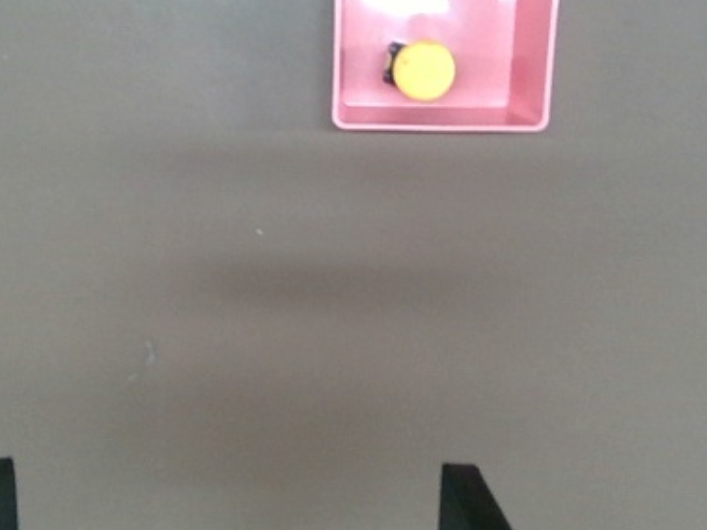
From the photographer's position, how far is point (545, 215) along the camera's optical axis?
586 mm

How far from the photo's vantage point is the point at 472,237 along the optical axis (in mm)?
587

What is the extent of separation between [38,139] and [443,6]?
327mm

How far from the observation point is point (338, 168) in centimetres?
56.4

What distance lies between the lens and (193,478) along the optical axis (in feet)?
2.072

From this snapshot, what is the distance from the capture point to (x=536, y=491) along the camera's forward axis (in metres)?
0.655

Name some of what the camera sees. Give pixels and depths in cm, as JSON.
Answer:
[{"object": "pink box", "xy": [530, 49], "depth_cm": 51.2}]

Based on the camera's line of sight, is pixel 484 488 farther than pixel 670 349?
No

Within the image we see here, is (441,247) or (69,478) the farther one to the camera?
(69,478)

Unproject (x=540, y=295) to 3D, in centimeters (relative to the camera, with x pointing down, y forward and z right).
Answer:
(2.4, 60.4, 14.9)

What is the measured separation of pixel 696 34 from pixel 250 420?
46.4cm

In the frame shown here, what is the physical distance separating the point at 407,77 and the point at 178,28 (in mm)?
187

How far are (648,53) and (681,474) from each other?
0.359 m

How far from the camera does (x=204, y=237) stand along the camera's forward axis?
572 mm

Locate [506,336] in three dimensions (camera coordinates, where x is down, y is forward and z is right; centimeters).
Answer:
(5.8, 61.2, 12.4)

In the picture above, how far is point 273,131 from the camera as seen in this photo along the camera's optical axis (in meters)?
0.553

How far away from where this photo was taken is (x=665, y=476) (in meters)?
0.658

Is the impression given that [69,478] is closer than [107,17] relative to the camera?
No
